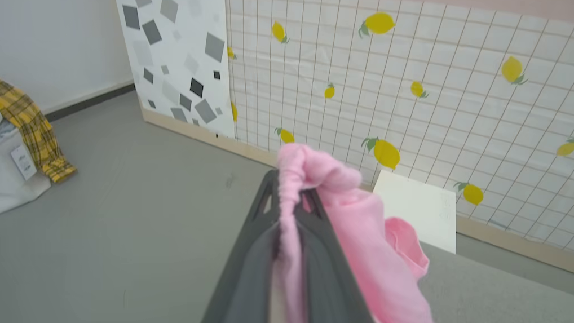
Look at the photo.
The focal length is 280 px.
Q: Estimate how far from the lens the white board at (x=418, y=213) is. A rough figure will do.
A: 73 centimeters
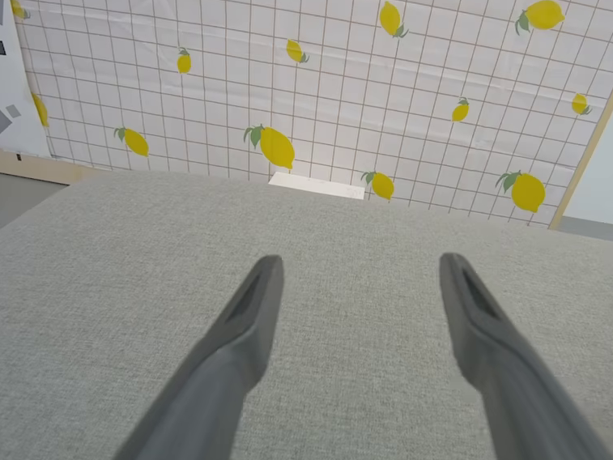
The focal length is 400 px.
Q: Estimate how far from the lens the lemon-patterned grid wall at (x=329, y=66) is. A rough figure will do.
A: 80 centimeters
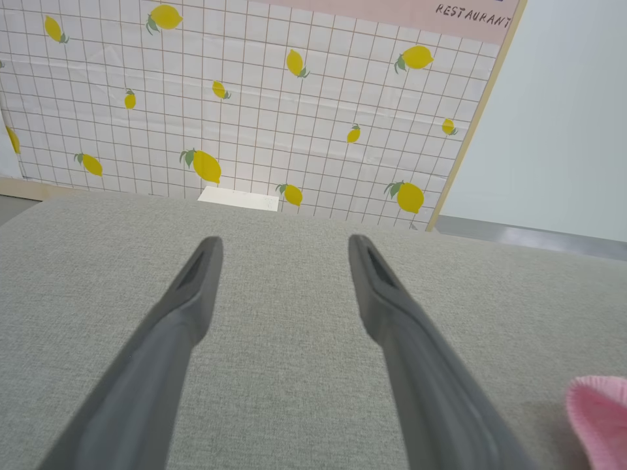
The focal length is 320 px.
Q: Estimate how far from the lens pixel (x=588, y=214) is. A rough figure will do.
A: 120 centimeters
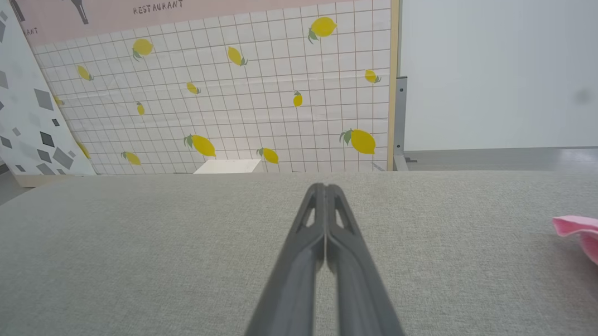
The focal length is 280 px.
Q: Estimate how far from the lens pixel (x=133, y=43) is. A rough figure will do.
A: 90 centimeters
